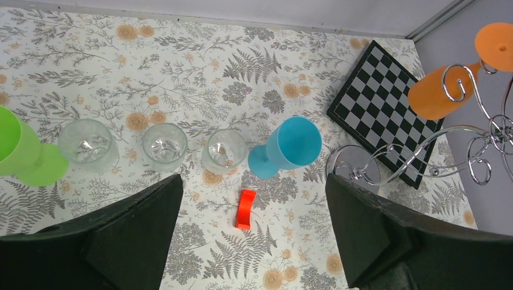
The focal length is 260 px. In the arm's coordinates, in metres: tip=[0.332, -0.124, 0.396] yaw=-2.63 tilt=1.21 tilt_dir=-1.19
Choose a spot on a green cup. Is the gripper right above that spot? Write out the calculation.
Green cup: at (32, 159)
Going straight down, the gripper lands at: (189, 216)
Offset right in the picture ~ -0.223 m
Offset up in the picture ~ 0.063 m
Picture right, in the arm's axes = (cos(yaw), sin(yaw)) = (cos(-2.63), sin(-2.63)) = (-0.872, -0.490)
Picture up, in the arm's axes = (-sin(yaw), cos(yaw)) = (0.490, -0.872)
Move = offset right * picture right + offset up * picture up = -0.223 * (-0.872, -0.490) + 0.063 * (0.490, -0.872) = (0.225, 0.054) m
New position = tip + move = (0.332, -0.124) + (0.225, 0.054) = (0.557, -0.070) m
Length of the move = sqrt(0.225**2 + 0.054**2) = 0.231 m
Lined up (within 0.02 m)? 0.231 >= 0.02, so no
